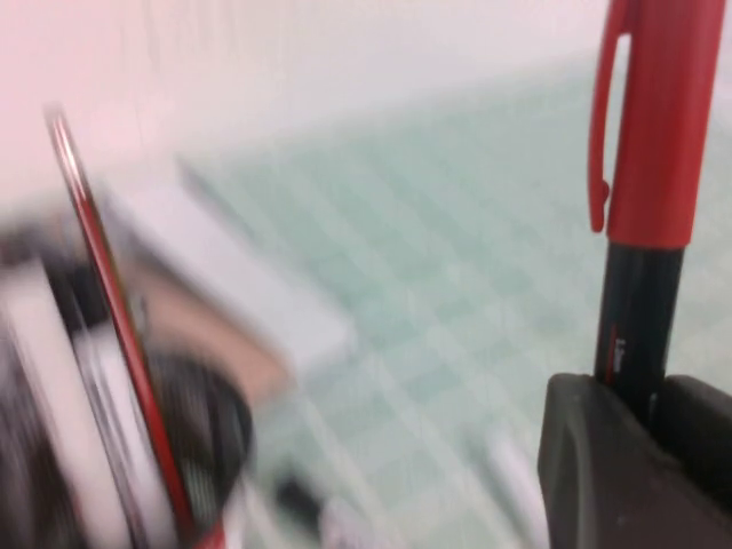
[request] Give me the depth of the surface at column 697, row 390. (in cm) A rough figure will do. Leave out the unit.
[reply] 11
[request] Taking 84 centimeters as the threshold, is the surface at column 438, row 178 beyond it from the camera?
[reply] no
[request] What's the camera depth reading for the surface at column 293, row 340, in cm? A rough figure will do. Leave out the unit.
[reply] 43
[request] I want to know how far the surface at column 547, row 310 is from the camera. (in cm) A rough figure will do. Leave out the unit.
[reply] 49
